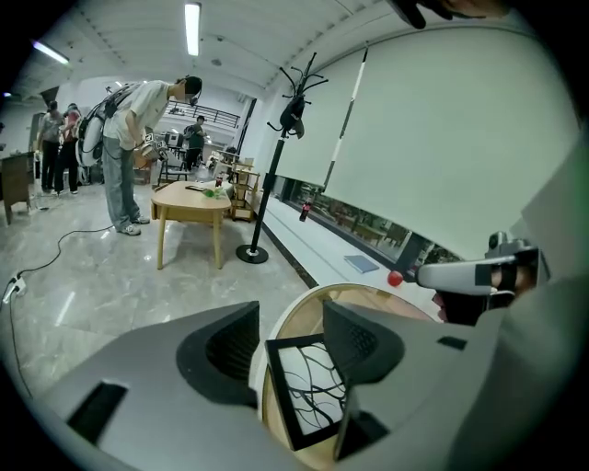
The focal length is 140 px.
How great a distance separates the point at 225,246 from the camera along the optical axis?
1.194 meters

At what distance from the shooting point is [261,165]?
2.506 m

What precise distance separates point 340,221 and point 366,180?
492mm

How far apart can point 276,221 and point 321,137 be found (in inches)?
40.49

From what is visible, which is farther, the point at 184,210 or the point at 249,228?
the point at 249,228

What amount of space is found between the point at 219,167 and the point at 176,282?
3428mm

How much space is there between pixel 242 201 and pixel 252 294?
6.503ft

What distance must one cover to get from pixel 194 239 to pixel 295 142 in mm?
1671

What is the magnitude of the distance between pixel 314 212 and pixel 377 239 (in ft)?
2.486

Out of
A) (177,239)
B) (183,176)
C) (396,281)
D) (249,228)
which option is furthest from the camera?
(183,176)

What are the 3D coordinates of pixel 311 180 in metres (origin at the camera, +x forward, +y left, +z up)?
(1.368, -0.171, 0.567)

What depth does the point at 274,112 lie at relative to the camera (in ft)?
7.044

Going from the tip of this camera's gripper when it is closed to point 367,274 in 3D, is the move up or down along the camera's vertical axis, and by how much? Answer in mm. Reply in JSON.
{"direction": "down", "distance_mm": 153}

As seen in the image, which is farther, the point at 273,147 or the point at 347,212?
the point at 273,147

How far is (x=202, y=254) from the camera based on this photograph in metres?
0.990

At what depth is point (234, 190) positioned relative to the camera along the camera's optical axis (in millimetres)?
2008

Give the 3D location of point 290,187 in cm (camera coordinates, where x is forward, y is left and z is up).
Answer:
(193.4, 6.4, 69.9)

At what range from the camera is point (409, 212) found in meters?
0.655

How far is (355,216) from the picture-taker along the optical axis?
1.170 m

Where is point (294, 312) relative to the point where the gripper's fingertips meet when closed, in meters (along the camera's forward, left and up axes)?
(0.157, 0.008, -0.106)

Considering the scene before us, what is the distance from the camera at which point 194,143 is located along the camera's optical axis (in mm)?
2766

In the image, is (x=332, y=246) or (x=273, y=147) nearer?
(x=332, y=246)

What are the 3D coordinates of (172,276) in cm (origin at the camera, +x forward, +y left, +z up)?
(68.3, 75.9, -25.3)

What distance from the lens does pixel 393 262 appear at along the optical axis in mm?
808

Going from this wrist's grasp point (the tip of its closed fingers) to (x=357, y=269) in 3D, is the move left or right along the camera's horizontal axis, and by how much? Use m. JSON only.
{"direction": "right", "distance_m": 0.324}

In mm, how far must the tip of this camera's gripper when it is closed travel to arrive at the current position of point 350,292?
387

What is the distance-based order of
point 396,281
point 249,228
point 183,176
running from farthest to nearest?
point 183,176 → point 249,228 → point 396,281
